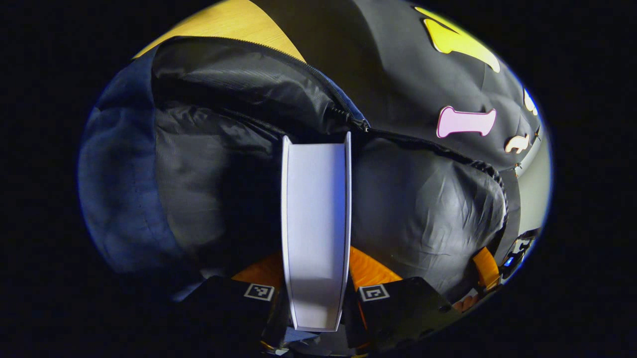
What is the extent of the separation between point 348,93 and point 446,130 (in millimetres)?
358

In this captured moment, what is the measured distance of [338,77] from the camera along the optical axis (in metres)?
0.32

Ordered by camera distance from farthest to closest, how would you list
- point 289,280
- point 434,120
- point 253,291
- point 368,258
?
point 434,120 > point 368,258 > point 289,280 > point 253,291

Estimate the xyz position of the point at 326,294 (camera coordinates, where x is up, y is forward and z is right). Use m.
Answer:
(-0.092, 0.085, 0.006)

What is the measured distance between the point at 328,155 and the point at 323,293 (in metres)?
0.11

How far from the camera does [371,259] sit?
0.11 metres

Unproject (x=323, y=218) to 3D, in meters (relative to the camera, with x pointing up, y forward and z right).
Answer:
(-0.025, 0.090, 0.003)

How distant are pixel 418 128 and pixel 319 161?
0.52 metres

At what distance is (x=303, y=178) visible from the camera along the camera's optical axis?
0.09 metres

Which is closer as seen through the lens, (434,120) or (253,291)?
(253,291)

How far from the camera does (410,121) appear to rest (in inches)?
16.43

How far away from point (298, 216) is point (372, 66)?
38.7 cm

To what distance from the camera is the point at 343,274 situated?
8.5cm

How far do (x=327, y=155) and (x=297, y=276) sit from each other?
0.304 feet

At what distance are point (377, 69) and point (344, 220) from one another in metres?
0.38

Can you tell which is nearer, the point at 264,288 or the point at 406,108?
the point at 264,288

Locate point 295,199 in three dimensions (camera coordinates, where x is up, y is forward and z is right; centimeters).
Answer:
(-1.2, 9.1, -1.3)

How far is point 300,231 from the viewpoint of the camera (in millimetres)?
90

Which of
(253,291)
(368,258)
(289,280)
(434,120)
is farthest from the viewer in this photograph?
(434,120)

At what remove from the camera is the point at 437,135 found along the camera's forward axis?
427 mm

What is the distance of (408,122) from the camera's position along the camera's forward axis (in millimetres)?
421

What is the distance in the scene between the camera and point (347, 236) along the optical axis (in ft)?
0.29

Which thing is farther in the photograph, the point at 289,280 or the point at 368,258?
the point at 368,258
